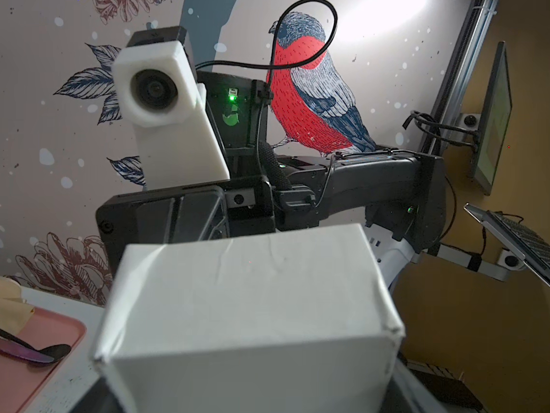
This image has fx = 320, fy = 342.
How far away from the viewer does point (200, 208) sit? It's roughly 0.163 m from the lens.
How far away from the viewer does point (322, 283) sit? It's roughly 0.085 m from the lens.
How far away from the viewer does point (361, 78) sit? It's roughly 0.715 m from the lens.
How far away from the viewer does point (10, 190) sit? It's roughly 0.643 m from the lens.
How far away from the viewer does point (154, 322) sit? It's roughly 0.078 m from the lens.
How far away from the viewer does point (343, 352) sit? It's roughly 0.077 m from the lens.
